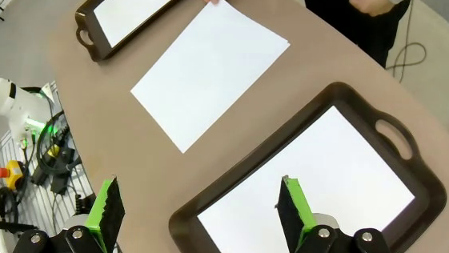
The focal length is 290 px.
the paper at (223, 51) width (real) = 29 centimeters
